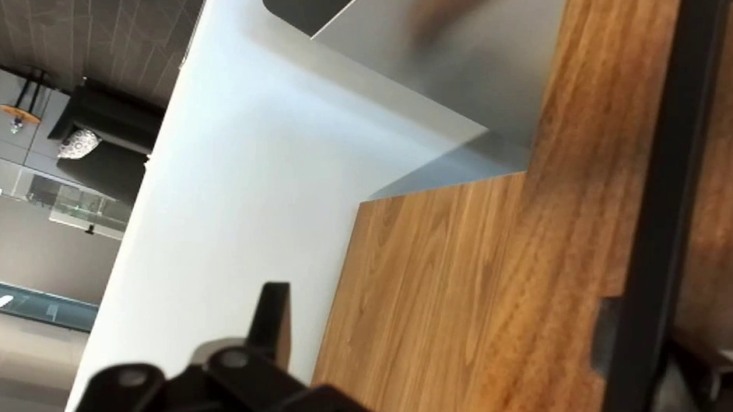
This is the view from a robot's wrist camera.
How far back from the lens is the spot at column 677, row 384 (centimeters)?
12.8 cm
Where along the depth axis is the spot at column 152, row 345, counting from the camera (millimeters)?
781 mm
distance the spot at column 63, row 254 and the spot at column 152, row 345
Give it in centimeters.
637.8 cm
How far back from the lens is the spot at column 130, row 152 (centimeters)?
566.5 cm
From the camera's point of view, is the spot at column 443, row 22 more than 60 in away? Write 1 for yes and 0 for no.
0
